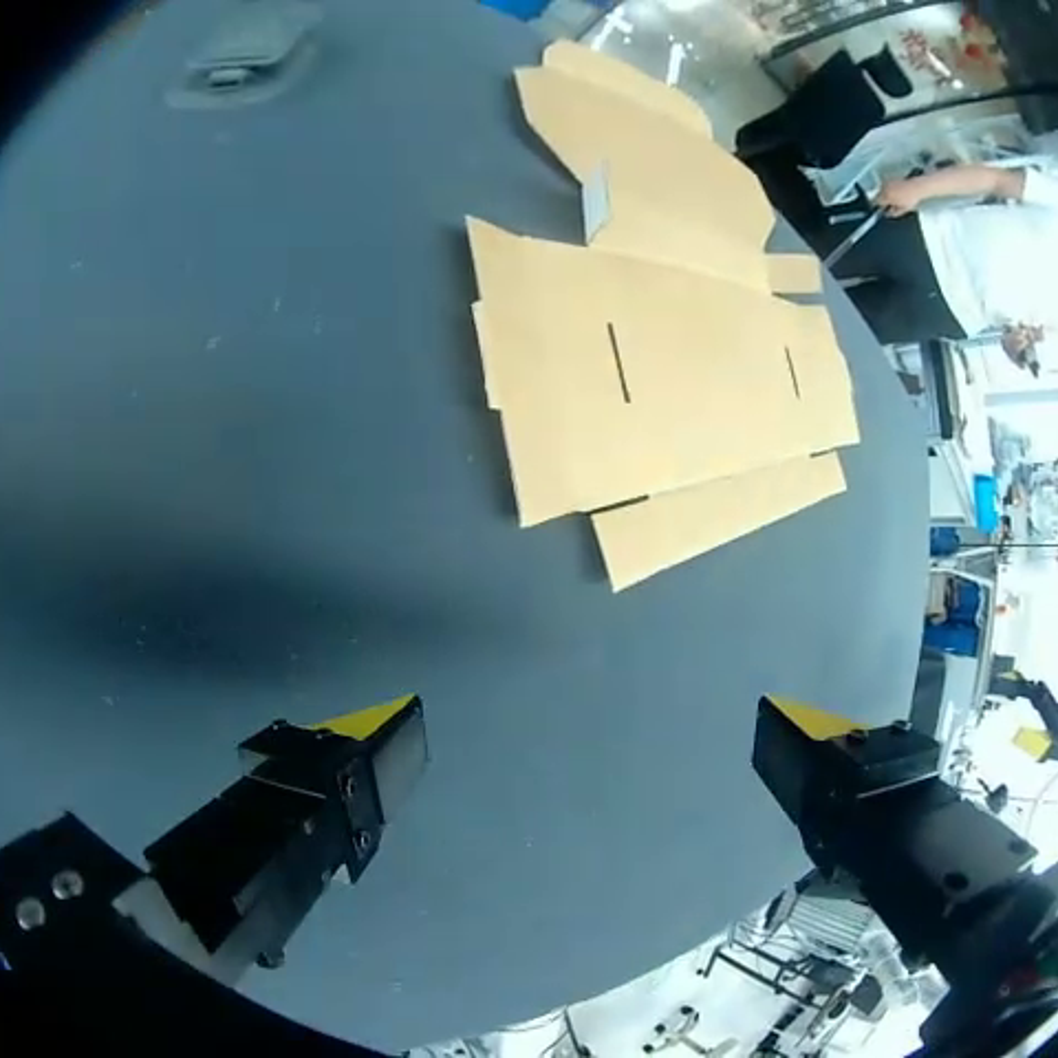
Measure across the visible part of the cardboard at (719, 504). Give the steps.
Real span ≈ 3.8 cm
Edge pixels: (712, 480), (731, 541)
Apparent span = √((731 − 712)² + (541 − 480)²) = 64 px
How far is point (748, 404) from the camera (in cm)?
29.2
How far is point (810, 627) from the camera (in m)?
0.347
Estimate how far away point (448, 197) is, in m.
0.165
